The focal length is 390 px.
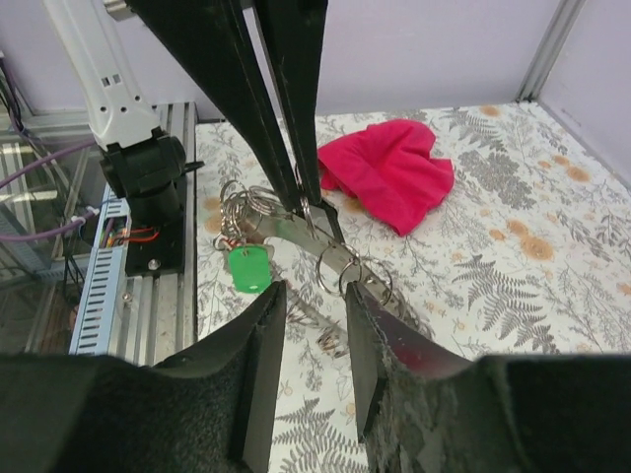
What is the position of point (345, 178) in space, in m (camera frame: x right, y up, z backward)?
(0.037, 0.087, -0.543)

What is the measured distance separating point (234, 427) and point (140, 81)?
777 mm

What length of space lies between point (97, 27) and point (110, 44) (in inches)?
0.69

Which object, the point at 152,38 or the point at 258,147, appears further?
the point at 152,38

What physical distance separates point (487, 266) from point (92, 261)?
1.695 ft

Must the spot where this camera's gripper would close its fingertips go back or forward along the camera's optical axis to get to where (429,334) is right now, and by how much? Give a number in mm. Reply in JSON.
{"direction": "forward", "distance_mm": 299}

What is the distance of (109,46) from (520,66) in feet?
2.63

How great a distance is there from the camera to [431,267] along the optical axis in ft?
1.68

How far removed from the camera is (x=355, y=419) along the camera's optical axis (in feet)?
1.26

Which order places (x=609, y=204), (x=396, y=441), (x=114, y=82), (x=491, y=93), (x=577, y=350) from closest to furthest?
(x=396, y=441) < (x=114, y=82) < (x=577, y=350) < (x=609, y=204) < (x=491, y=93)

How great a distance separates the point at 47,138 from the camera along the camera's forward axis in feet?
2.22

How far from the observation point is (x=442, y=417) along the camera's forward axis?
0.147 feet

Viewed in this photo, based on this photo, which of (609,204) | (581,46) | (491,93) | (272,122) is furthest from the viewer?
(491,93)

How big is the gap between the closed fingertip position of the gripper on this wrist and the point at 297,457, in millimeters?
279

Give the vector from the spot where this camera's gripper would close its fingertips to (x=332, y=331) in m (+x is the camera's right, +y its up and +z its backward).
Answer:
(0.016, -0.086, -0.295)

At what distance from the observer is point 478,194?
24.09 inches

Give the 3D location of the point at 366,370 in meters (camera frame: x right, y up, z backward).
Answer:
(0.011, -0.030, -0.089)

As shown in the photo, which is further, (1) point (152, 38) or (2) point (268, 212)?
(1) point (152, 38)

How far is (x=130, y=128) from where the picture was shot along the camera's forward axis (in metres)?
0.40

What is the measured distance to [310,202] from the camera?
0.15 meters

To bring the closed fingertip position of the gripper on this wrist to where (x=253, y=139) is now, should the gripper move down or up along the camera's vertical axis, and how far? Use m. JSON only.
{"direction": "up", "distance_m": 0.051}

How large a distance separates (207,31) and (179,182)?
52.2 cm

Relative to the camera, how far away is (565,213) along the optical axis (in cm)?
59.5

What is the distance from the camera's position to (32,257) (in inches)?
21.26

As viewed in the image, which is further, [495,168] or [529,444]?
[495,168]

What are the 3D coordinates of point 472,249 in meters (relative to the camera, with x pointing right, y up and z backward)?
(0.214, -0.012, -0.536)

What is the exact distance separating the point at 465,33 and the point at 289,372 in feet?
2.33
